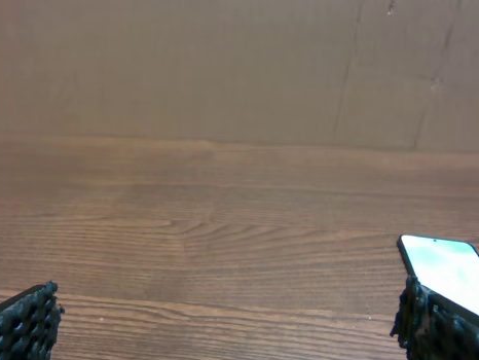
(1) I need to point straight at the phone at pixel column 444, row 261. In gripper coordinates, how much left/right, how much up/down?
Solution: right 0.232 metres / down 0.146 metres
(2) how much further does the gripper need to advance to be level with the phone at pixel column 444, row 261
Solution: about 0.200 metres
